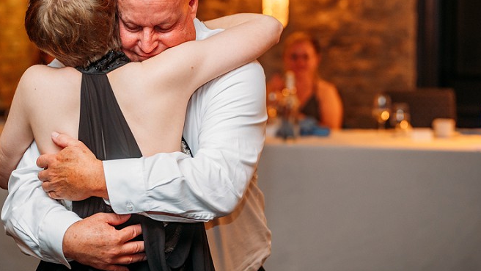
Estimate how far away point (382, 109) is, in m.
4.023
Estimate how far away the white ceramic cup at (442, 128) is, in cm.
376.0
